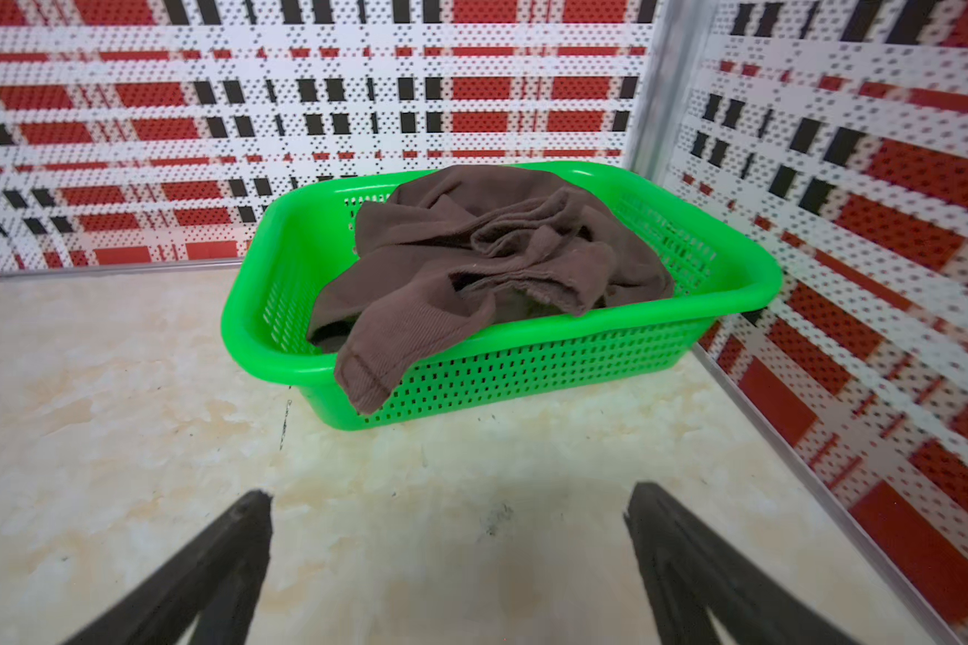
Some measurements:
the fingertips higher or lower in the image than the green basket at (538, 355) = Lower.
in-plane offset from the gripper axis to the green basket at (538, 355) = 6.1 centimetres to the right, 5.1 centimetres down.
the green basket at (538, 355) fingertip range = 17.0 centimetres.
